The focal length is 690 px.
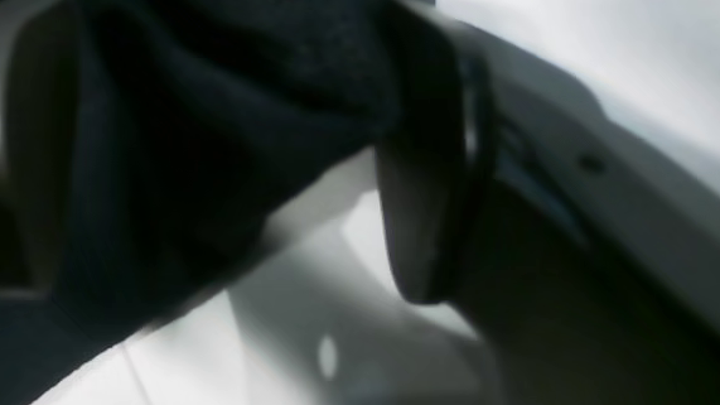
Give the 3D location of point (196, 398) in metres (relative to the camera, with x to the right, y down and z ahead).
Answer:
(-0.036, 0.042, 0.150)

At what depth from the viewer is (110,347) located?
156 millimetres

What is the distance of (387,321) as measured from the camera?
0.129m

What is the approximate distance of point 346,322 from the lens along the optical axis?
0.133 meters

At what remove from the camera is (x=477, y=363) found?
0.124 m

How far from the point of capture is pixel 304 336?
5.37 inches

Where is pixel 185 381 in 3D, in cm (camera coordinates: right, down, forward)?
(-3.8, 3.8, 15.0)

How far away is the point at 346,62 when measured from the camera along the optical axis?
4.18 inches

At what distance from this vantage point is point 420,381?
12.9 cm

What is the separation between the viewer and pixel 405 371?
0.130 meters

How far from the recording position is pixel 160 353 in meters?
0.151

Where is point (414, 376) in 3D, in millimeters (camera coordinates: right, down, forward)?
(8, 30, 130)
